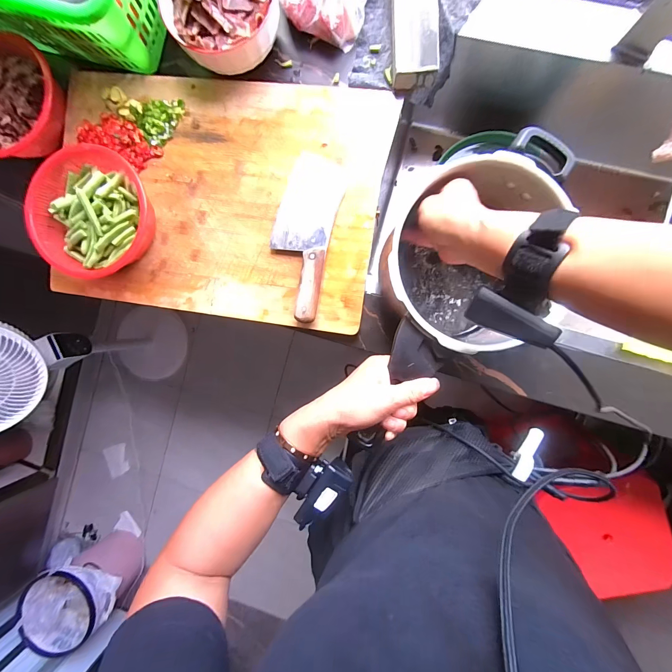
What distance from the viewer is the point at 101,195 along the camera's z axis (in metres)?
0.417

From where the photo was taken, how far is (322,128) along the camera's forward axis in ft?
1.446

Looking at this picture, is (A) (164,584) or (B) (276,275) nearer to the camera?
(A) (164,584)

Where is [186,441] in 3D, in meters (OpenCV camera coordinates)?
(-0.673, 0.474, 1.399)

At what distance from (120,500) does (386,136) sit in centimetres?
171.5

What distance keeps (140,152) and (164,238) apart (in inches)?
4.90

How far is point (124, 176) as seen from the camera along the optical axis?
1.433 ft

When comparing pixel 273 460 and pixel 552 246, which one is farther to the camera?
pixel 273 460

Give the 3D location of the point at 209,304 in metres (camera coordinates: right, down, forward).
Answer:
(-0.191, -0.048, 0.469)

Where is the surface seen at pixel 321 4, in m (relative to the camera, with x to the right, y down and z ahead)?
(-0.019, -0.437, 0.410)

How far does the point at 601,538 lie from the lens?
2.383 feet

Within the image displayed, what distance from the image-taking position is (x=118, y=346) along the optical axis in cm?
123.5

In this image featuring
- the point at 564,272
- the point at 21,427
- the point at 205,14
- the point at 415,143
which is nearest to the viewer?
the point at 564,272

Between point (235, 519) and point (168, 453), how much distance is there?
129.8cm

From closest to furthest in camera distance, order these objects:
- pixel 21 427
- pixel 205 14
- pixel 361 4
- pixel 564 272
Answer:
pixel 564 272 → pixel 205 14 → pixel 361 4 → pixel 21 427

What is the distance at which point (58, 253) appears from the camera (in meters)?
0.445

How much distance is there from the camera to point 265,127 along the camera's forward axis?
0.449m

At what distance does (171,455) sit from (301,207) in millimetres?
1356

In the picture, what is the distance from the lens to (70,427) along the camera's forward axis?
1.268m

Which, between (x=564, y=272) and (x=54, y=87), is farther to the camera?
(x=54, y=87)

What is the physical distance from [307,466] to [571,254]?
0.282 metres

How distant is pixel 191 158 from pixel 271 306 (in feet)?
0.815

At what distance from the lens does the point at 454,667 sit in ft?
0.456
